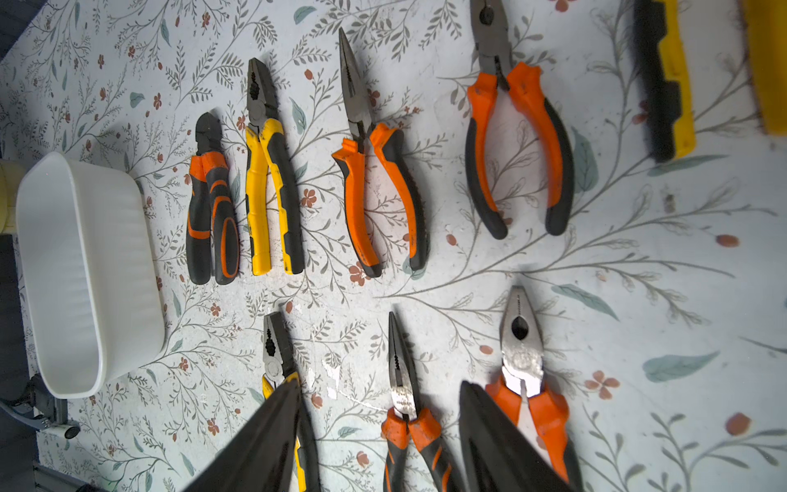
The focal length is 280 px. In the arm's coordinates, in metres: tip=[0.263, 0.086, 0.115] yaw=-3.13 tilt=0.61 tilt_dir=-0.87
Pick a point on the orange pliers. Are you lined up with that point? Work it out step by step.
Orange pliers: at (515, 79)
Where the gripper would land if lowered vertically: (445, 317)
Gap right in the picture ≈ 0.043 m
Gap up in the picture ≈ 0.135 m
Picture right, in the arm's axes = (cos(yaw), sin(yaw)) = (cos(-3.13), sin(-3.13)) = (-1.000, -0.012)
Picture up, in the arm's axes = (-sin(yaw), cos(yaw)) = (0.012, -1.000)
Move = gap right × picture right + gap up × picture up = 0.043 × (-1.000, -0.012) + 0.135 × (0.012, -1.000) = (-0.041, -0.136) m
Goal = tip + move = (0.263, 0.086) + (-0.041, -0.136) = (0.222, -0.050) m
Distance to move = √((-0.041)² + (-0.136)²) = 0.142 m
Lined up (within 0.02 m)? 0.142 ≥ 0.02, so no
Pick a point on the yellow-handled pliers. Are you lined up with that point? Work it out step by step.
Yellow-handled pliers: at (266, 142)
Where the gripper would land if lowered vertically: (445, 317)
Gap right in the picture ≈ -0.147 m
Gap up in the picture ≈ 0.127 m
Picture right, in the arm's axes = (cos(yaw), sin(yaw)) = (cos(-3.13), sin(-3.13)) = (-1.000, -0.012)
Picture up, in the arm's axes = (-sin(yaw), cos(yaw)) = (0.012, -1.000)
Move = gap right × picture right + gap up × picture up = -0.147 × (-1.000, -0.012) + 0.127 × (0.012, -1.000) = (0.149, -0.125) m
Goal = tip + move = (0.263, 0.086) + (0.149, -0.125) = (0.412, -0.039) m
Distance to move = √(0.149² + (-0.125)²) = 0.194 m
Lined up (within 0.02 m)? 0.194 ≥ 0.02, so no
